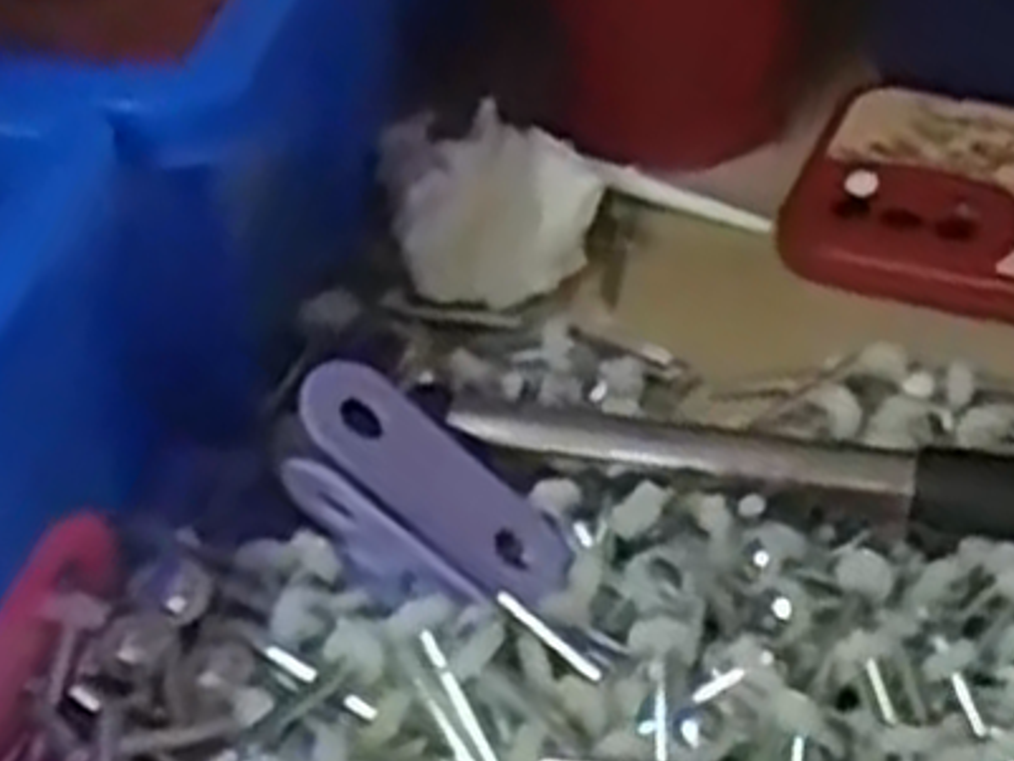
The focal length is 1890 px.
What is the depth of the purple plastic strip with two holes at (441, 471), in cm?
33.4
